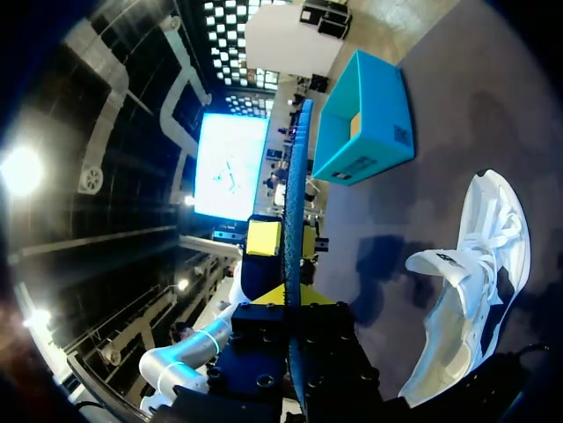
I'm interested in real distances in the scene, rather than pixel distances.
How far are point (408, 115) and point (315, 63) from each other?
5416 mm

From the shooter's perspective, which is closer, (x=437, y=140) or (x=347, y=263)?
(x=437, y=140)

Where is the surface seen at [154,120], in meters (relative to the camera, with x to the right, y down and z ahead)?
(-3.429, -2.369, 3.125)

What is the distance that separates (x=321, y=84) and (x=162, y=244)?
6.537m

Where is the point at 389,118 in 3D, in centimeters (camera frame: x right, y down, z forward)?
(20.0, -20.6, 31.2)

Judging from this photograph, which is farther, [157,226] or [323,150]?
[157,226]

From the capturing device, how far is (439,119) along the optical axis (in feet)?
0.782

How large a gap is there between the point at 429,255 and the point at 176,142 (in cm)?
569.2

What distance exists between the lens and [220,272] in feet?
20.425

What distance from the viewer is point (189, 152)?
15.841 feet

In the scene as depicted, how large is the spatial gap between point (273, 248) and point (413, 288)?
303mm

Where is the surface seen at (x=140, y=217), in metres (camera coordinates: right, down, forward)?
(-3.804, 0.012, 3.430)

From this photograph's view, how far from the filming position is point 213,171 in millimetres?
1620

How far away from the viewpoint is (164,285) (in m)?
4.358

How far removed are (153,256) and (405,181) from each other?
5.631 m

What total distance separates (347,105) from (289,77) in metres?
5.899

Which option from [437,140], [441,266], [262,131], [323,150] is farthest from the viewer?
[262,131]

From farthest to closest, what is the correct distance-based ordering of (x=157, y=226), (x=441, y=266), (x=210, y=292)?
(x=210, y=292), (x=157, y=226), (x=441, y=266)

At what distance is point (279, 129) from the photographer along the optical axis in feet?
18.198

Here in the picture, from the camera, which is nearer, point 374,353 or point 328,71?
point 374,353

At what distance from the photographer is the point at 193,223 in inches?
219.40

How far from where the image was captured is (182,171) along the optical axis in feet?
15.553

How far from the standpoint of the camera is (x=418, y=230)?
11.71 inches
